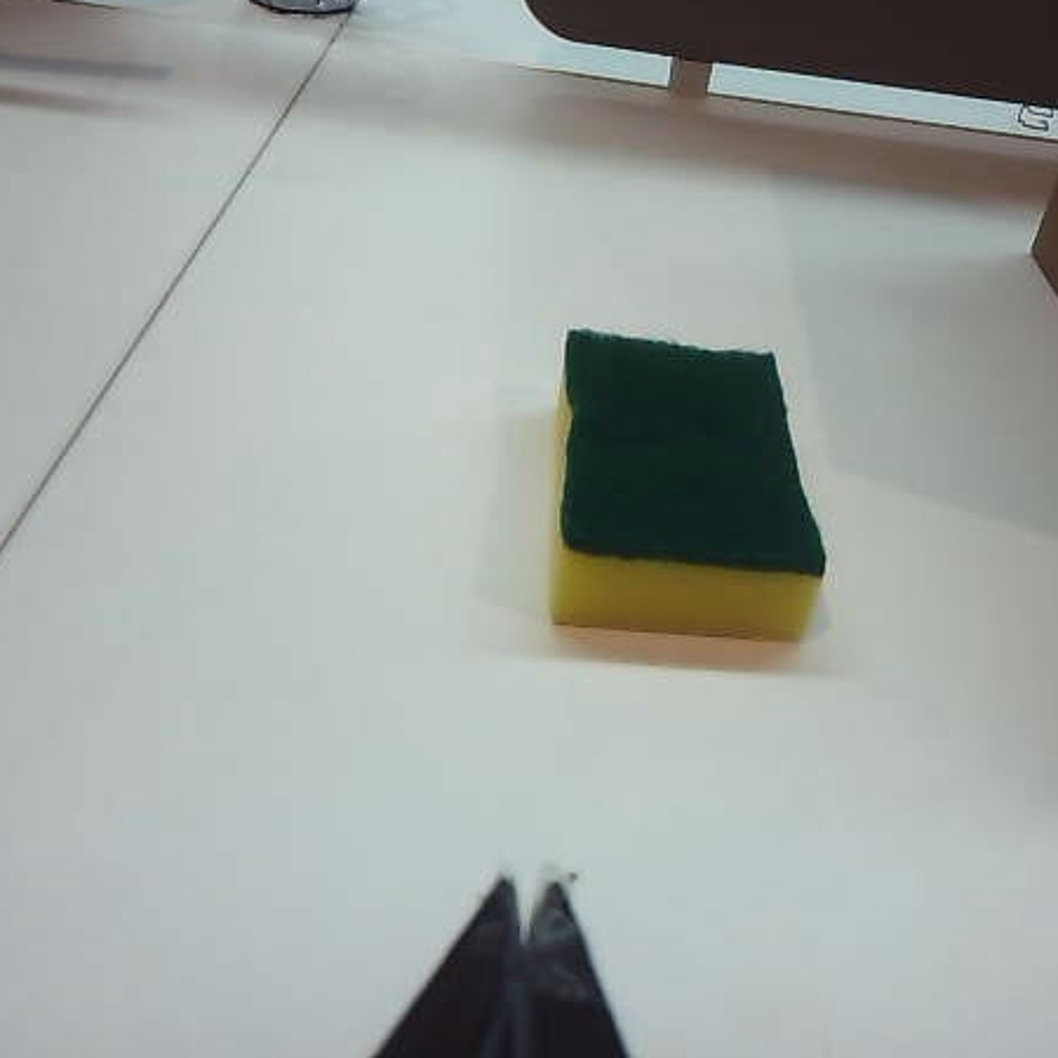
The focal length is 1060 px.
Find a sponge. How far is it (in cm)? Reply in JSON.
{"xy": [687, 523], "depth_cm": 28.0}
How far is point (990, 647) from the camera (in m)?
0.299
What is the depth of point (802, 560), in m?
0.274
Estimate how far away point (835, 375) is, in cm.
40.4
